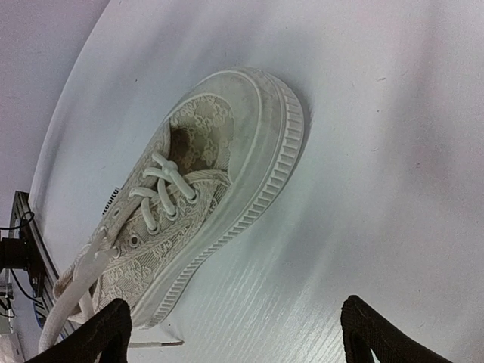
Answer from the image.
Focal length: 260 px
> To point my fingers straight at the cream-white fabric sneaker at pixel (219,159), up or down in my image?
Up
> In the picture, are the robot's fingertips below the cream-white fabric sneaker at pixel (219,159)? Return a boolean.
True
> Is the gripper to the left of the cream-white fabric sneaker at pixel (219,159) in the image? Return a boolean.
False
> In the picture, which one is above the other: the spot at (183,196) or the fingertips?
The spot at (183,196)
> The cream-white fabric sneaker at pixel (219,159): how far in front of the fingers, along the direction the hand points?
77 mm
